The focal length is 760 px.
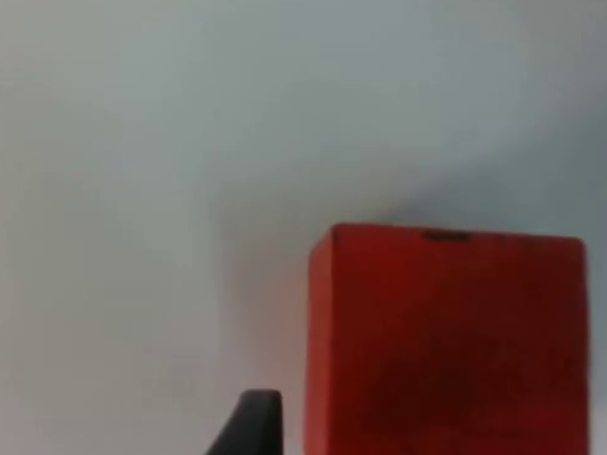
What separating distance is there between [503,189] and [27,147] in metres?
0.12

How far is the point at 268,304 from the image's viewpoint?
189 millimetres

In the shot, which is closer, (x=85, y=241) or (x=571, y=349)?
(x=571, y=349)

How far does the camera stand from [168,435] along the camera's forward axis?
18.2 cm

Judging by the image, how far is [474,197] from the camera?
19.8 centimetres

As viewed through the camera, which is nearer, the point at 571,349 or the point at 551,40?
the point at 571,349

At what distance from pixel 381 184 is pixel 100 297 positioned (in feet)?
0.25

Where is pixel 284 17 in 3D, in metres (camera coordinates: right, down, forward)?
(-0.005, -0.056, 0.202)

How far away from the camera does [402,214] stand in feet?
0.64

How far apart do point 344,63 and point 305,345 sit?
7.5 cm

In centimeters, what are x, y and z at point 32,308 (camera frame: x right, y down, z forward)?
(-6.6, 2.0, 18.5)

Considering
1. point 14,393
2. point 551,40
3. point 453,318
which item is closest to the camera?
point 453,318

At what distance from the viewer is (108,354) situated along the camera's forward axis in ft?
0.61

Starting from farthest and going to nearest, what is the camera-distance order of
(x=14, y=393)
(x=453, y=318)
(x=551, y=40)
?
1. (x=551, y=40)
2. (x=14, y=393)
3. (x=453, y=318)

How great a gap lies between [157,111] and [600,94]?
0.385 ft

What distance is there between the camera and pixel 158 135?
0.19 metres

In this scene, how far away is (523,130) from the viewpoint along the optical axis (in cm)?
20.2

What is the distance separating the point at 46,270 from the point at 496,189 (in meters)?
0.12

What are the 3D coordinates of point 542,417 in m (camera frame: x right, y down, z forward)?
(0.044, 0.035, 0.139)

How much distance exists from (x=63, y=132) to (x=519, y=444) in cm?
13.0

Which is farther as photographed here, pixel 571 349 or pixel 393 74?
pixel 393 74

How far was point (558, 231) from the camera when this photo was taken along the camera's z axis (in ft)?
0.65

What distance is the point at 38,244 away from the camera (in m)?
0.19
